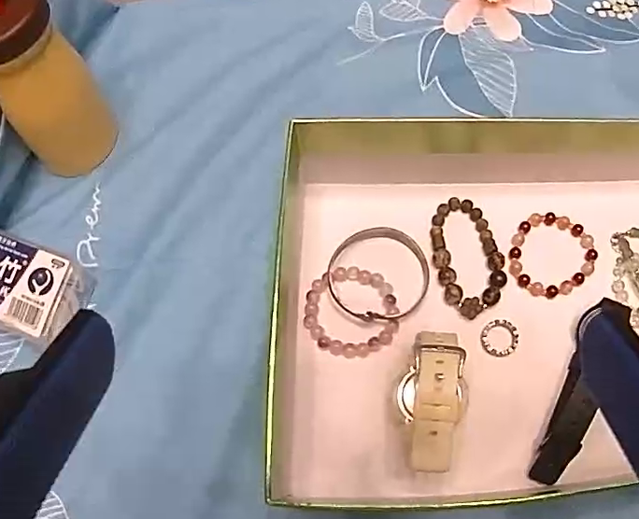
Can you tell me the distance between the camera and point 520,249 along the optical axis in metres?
0.347

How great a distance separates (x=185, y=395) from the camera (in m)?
0.329

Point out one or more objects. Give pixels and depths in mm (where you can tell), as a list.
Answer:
- red bead bracelet [552, 252]
- small card box [22, 285]: 328 mm
- silver bangle [377, 272]
- blue flowered cloth [197, 136]: 396 mm
- small ring [500, 336]
- pink bead bracelet [346, 327]

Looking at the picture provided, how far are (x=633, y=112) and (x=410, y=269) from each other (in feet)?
0.715

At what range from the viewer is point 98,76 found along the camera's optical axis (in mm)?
427

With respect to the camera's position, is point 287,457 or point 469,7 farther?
point 469,7

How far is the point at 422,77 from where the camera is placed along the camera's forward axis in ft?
1.327

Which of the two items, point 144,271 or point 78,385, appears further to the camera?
point 144,271

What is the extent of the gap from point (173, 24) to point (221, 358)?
280mm

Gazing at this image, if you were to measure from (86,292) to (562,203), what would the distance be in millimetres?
318

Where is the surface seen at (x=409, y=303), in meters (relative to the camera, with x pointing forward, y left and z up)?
(0.342, -0.053, -0.027)

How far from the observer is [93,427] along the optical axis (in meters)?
0.323

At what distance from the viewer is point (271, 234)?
1.194 feet

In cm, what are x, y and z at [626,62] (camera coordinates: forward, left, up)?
(39.9, -25.1, 15.2)

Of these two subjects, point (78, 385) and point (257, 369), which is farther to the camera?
point (257, 369)

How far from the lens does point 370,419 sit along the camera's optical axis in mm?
317

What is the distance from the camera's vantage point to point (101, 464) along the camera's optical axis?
31.4cm

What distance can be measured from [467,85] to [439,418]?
0.824 ft
